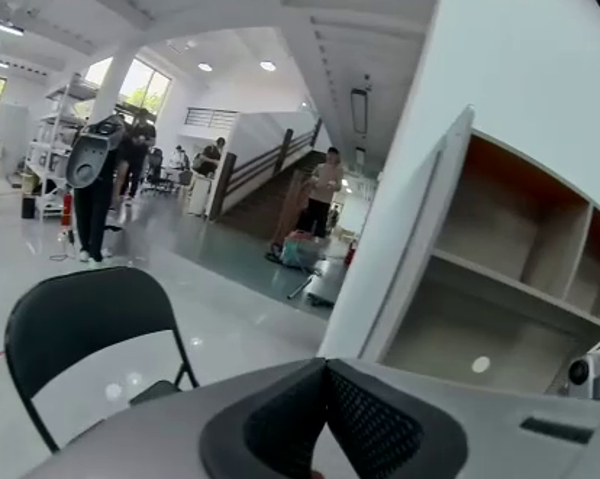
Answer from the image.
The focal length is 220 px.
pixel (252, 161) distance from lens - 4.47 metres
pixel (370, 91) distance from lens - 2.62 metres
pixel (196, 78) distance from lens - 3.96 metres
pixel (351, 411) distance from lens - 0.08 metres
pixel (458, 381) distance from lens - 0.41 metres
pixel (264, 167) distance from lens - 4.81 metres
